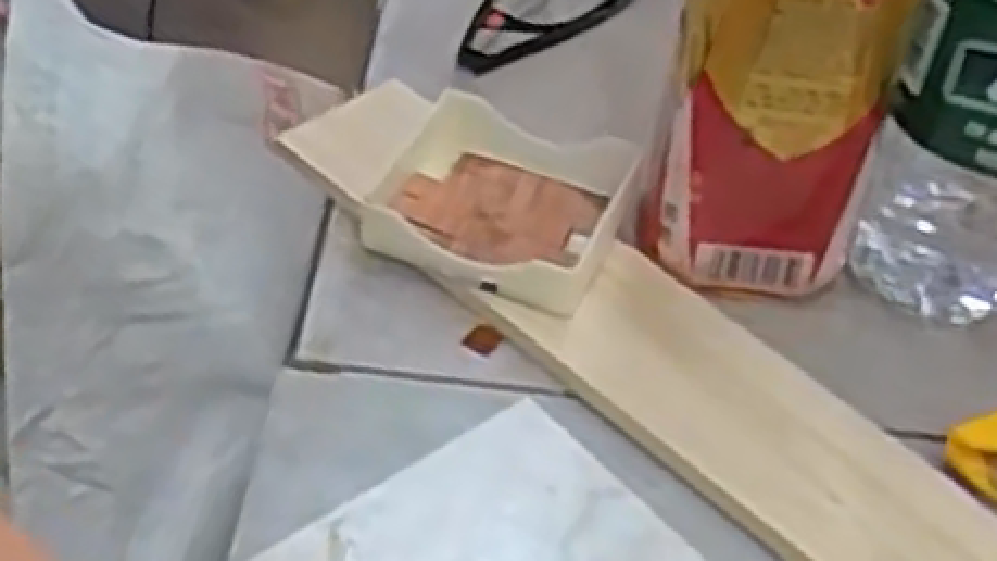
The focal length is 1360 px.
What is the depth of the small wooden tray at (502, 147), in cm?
45.4
